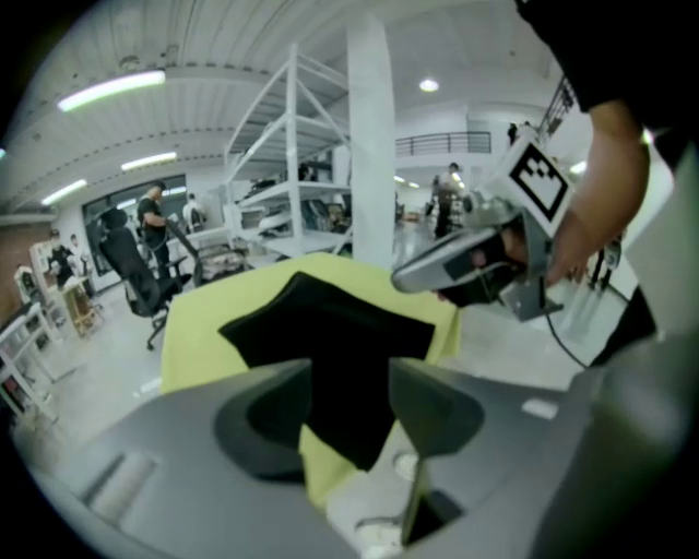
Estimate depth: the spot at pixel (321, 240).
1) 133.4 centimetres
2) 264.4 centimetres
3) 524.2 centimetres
1) 133.4 centimetres
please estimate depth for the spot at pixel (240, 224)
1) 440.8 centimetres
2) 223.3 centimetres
1) 440.8 centimetres
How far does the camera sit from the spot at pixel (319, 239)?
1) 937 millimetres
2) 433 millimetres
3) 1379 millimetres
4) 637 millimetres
3) 1379 millimetres
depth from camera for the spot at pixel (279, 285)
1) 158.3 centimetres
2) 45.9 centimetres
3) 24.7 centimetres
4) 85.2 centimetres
2) 45.9 centimetres
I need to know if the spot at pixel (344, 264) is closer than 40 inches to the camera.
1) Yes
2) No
1) Yes
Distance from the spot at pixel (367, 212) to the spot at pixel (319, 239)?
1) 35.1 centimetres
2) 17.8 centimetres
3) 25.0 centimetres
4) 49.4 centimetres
4) 49.4 centimetres
